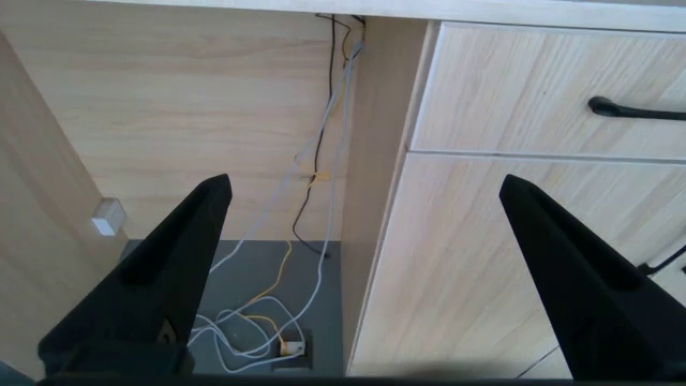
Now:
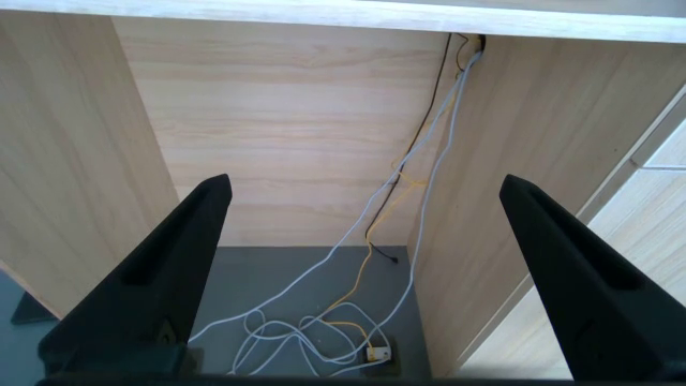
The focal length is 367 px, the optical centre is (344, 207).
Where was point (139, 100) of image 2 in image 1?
[35, 88]
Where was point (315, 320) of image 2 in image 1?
[234, 313]
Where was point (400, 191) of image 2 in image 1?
[320, 185]
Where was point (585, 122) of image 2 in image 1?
[391, 108]
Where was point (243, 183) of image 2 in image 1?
[161, 176]
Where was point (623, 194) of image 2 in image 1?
[406, 180]
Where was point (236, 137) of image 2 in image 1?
[142, 128]
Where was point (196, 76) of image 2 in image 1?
[88, 65]
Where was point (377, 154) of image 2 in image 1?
[289, 147]
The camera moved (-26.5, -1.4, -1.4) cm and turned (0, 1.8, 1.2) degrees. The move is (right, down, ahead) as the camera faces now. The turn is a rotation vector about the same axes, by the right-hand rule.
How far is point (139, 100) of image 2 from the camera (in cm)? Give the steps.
Same point in image 1: (35, 88)
Lens distortion: small
With the camera's turn undone = (35, 88) rotated by (0, -1.8, -1.2) degrees = (12, 91)
Shift in x = 12 - 139 = -127 px
Pixels from centre = 12 - 344 = -332 px
Depth = (focal length * move right - pixels from centre * move ahead) / shift = (367 * (-26.5) - (-332) * (-1.4)) / (-127) = (-9725.5 - 464.8) / (-127) = -10190.3 / (-127) = 80.2 cm
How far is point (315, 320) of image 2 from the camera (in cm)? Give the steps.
Same point in image 1: (234, 313)
Lens distortion: small
With the camera's turn undone = (234, 313) rotated by (0, -1.8, -1.2) degrees = (224, 316)
Shift in x = 224 - 315 = -91 px
Pixels from centre = 224 - 344 = -120 px
Depth = (focal length * move right - pixels from centre * move ahead) / shift = (367 * (-26.5) - (-120) * (-1.4)) / (-91) = (-9725.5 - 168) / (-91) = -9893.5 / (-91) = 108.7 cm
